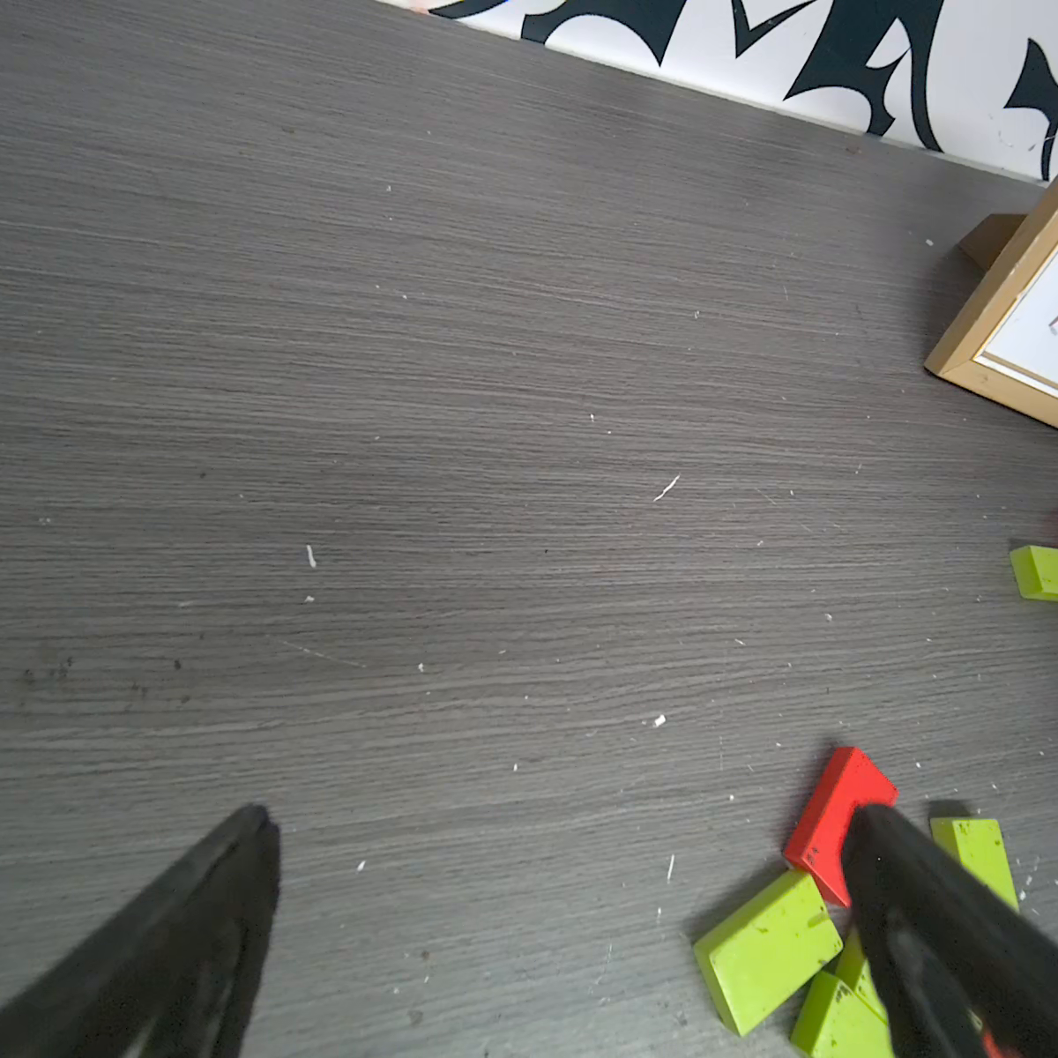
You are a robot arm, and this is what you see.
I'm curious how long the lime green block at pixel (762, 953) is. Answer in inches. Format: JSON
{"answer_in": 2.4}
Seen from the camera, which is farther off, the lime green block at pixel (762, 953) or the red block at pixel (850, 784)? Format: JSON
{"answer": "red block"}
